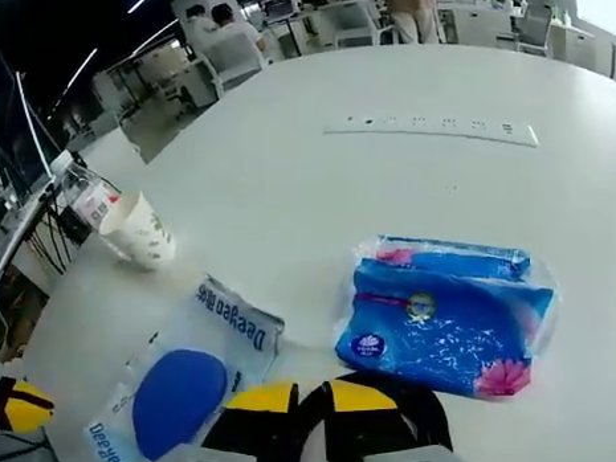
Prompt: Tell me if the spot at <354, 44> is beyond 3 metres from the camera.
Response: no

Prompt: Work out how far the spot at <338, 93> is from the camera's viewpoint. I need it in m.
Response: 0.497 metres

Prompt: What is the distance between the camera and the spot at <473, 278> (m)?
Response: 0.151 metres

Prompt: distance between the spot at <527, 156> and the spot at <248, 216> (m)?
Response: 0.338 metres

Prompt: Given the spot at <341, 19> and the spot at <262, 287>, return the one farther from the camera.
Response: the spot at <341, 19>

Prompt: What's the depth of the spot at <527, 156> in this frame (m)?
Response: 0.246 metres

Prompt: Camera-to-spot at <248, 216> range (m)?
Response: 0.308 metres

